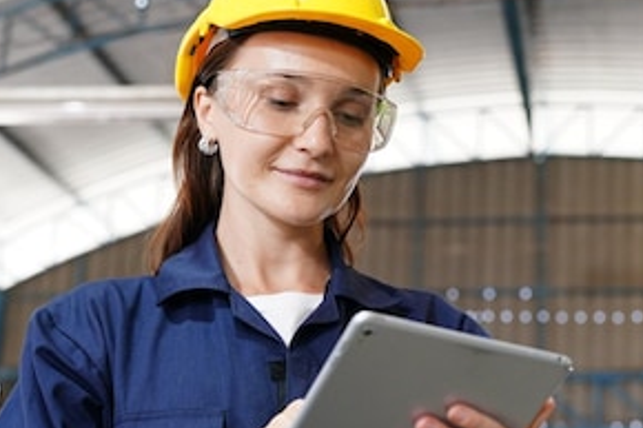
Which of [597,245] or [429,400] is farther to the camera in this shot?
[597,245]

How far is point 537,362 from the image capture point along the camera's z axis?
152 centimetres

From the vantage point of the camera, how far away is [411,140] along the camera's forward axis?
23790 millimetres

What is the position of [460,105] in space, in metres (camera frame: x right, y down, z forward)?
(2.59, -2.02, 22.84)

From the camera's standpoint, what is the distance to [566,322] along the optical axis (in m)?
22.4

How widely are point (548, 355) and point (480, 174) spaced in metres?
22.3

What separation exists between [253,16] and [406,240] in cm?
2161

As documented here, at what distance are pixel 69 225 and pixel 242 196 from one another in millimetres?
22863

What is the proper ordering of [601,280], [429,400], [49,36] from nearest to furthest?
[429,400]
[49,36]
[601,280]

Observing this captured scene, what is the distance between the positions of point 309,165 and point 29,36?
56.7 ft

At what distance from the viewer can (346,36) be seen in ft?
6.89

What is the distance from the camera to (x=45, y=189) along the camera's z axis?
910 inches

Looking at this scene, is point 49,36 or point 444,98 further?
point 444,98

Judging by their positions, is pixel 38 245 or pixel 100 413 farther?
pixel 38 245

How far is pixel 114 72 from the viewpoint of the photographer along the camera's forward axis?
20014 mm

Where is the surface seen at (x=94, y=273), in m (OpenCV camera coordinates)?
(-4.48, 1.19, 24.26)

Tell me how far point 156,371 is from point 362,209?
2.25 ft

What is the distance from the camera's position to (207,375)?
1883mm

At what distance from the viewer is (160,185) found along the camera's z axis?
23.9 meters

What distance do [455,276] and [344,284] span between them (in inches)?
835

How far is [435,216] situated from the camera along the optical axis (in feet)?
77.4

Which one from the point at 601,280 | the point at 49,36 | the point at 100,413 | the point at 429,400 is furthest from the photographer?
the point at 601,280

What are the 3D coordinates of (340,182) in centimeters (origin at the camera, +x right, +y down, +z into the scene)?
(3, -5, 203)
